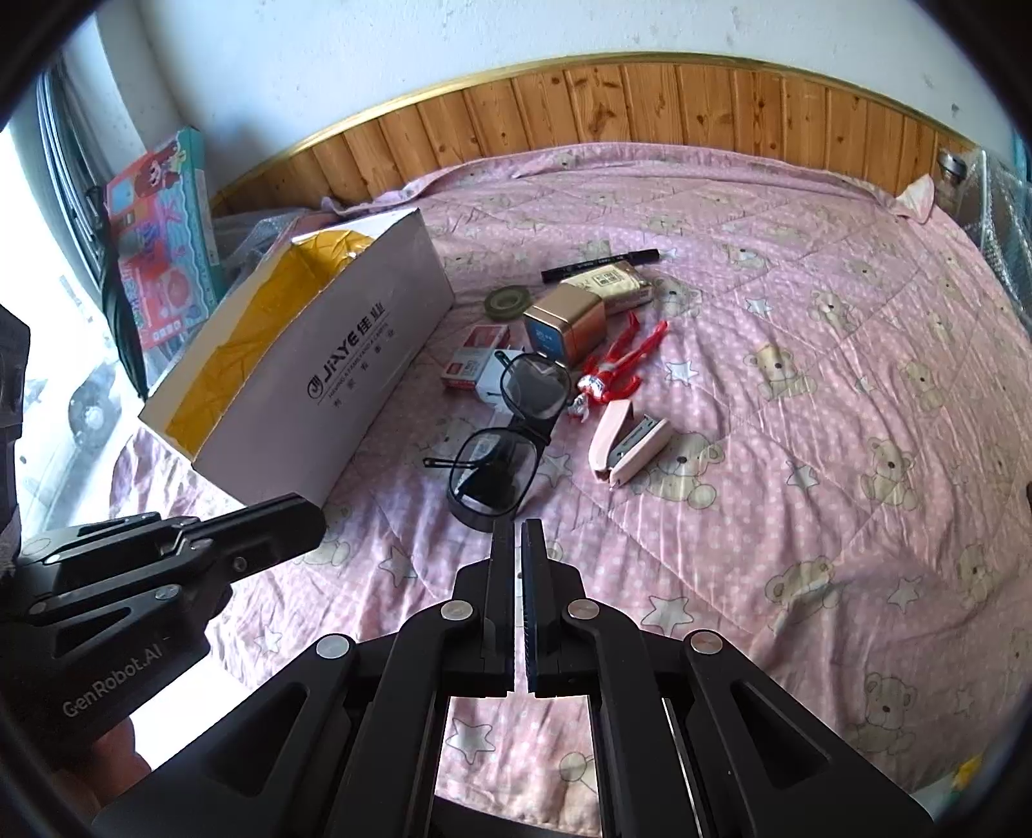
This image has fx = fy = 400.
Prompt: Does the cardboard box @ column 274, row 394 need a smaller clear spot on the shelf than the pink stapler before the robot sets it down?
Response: No

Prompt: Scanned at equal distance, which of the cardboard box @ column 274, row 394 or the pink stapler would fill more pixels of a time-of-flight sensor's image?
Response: The cardboard box

